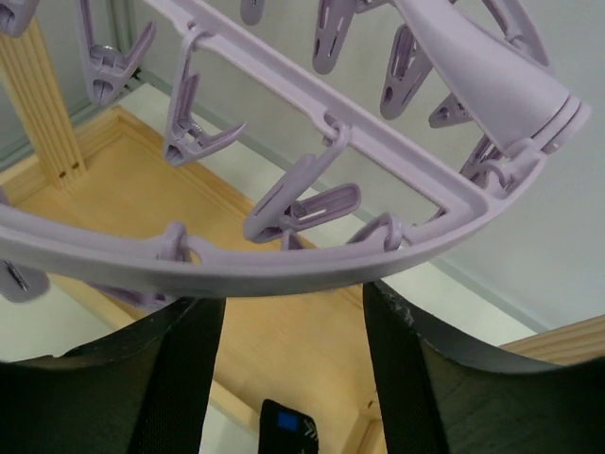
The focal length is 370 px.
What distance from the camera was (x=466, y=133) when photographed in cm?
47.8

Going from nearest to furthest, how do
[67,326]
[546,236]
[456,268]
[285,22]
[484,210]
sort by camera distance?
[484,210] < [67,326] < [285,22] < [546,236] < [456,268]

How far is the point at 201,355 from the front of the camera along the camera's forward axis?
4.40 inches

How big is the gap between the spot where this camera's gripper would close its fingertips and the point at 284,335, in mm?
370

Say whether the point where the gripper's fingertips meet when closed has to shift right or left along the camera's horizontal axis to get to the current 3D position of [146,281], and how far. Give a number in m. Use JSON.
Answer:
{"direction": "left", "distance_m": 0.033}

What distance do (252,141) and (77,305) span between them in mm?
378

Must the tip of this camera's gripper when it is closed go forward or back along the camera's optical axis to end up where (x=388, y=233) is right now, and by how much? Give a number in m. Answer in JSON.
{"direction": "back", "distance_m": 0.041}

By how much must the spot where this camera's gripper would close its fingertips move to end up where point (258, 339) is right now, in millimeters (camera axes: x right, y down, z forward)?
(-54, 123, 337)

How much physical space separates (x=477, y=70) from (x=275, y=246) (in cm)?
43.6

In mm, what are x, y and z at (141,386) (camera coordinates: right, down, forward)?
(-30, 30, 70)

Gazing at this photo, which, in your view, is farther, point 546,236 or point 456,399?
point 546,236

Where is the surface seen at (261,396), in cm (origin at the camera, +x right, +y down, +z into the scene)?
(-5.0, 20.4, 45.2)

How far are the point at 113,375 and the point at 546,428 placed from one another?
0.206 feet

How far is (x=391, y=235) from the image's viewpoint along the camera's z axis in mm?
107

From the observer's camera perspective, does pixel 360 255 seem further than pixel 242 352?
No

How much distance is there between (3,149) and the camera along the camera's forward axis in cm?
53.7

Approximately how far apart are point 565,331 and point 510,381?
0.842ft

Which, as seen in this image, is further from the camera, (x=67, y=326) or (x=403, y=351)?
(x=67, y=326)

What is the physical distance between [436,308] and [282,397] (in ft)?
0.949

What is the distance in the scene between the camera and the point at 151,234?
513 millimetres

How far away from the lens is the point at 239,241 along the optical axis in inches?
21.49

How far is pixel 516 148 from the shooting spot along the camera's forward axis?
5.58 inches

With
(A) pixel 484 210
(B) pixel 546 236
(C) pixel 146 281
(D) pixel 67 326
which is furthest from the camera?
(B) pixel 546 236

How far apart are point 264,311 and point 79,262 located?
0.437 m

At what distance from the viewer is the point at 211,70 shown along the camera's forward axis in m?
0.601

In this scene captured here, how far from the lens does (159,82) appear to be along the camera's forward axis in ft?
2.197

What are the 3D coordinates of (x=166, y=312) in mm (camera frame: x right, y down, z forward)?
(-37, 23, 101)
